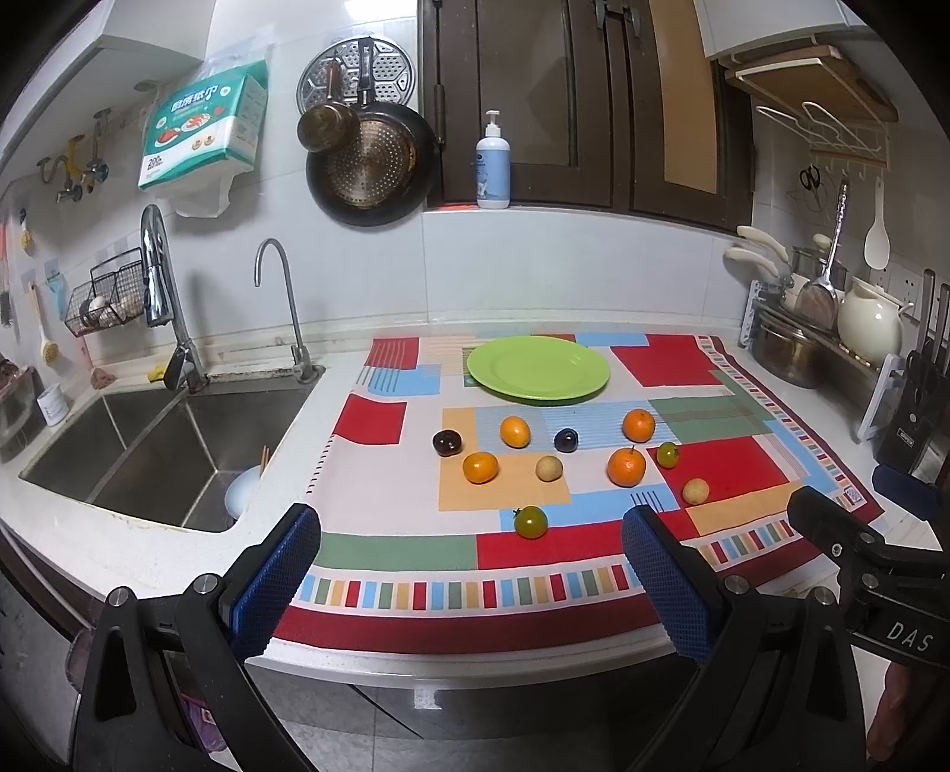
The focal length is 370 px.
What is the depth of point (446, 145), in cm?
55.7
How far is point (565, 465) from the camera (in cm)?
38.4
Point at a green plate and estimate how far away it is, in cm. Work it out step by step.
Pixel: (538, 369)
Opposite edges: (465, 369), (610, 369)
Span in the image = 610 − 465 = 145 px
Real span ≈ 22.5 cm
Depth = focal length × real span ÷ span in the image = 370 × 22.5 ÷ 145 = 57.4 cm
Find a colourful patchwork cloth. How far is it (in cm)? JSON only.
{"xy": [369, 493], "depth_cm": 35.1}
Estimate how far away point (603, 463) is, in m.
0.385
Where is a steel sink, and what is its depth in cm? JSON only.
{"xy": [161, 440], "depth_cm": 50.9}
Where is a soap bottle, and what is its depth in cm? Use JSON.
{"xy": [493, 164], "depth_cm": 52.9}
